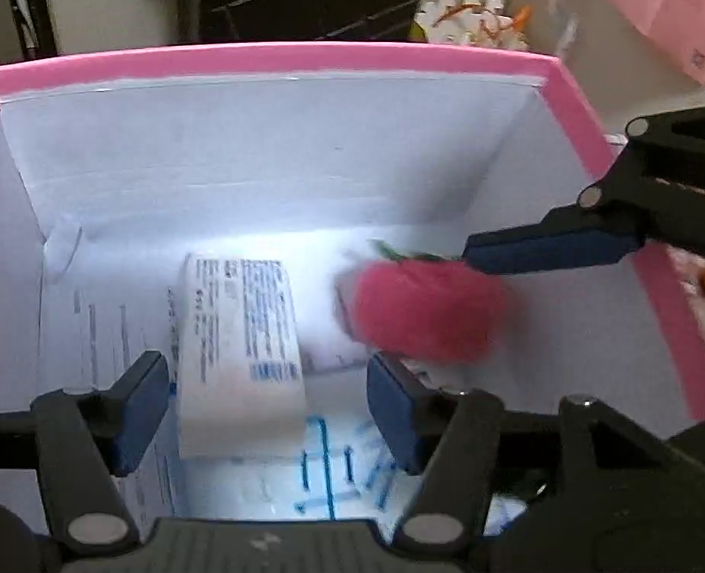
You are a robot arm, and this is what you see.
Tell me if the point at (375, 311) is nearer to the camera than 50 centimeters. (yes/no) yes
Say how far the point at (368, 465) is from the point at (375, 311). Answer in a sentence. The distance is about 5.8 centimeters.
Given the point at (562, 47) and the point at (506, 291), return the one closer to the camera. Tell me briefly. The point at (506, 291), I think.
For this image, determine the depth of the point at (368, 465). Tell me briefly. Close to 20.4 centimeters.
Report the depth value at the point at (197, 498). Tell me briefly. Estimated at 18.5 centimeters.
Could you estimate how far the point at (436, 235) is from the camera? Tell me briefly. 27.2 centimeters or so.
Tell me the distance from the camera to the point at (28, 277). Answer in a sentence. The point at (28, 277) sits about 18.4 centimeters away.
